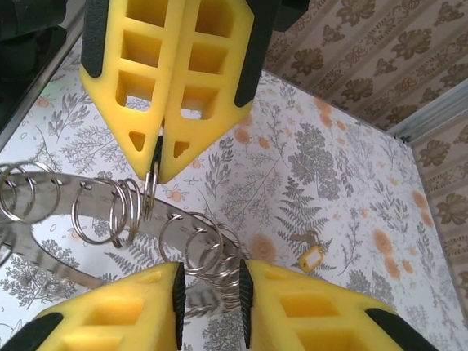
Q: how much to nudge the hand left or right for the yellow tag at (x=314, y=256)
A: Right by 0.145 metres
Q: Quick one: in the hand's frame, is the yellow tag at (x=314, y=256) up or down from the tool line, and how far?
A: Down by 0.237 metres
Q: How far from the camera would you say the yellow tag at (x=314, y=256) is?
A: 0.433 metres
